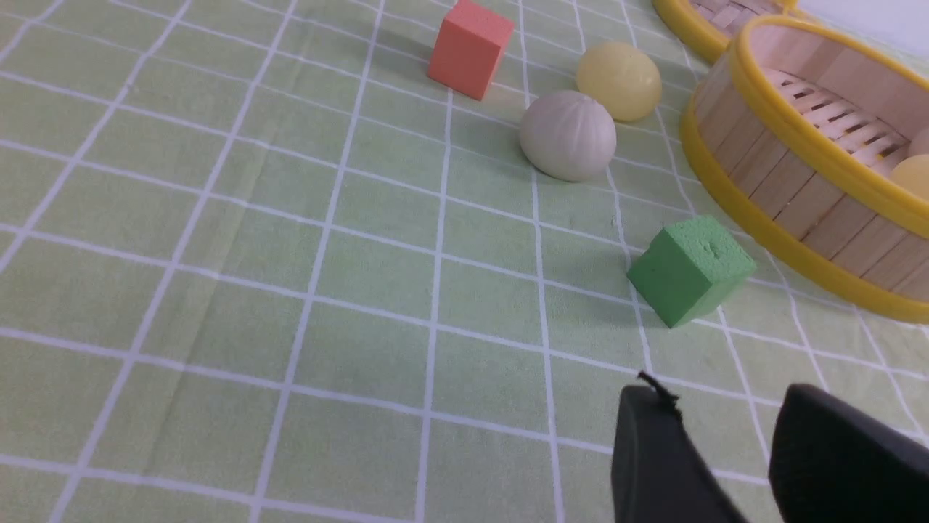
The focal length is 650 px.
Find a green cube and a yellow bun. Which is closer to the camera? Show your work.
Green cube: at (694, 264), depth ≈ 28.0 cm
Yellow bun: at (618, 71), depth ≈ 38.8 cm
Depths: 28.0 < 38.8
Answer: green cube
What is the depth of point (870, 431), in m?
0.095
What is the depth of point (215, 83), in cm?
30.7
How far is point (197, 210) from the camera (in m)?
0.253
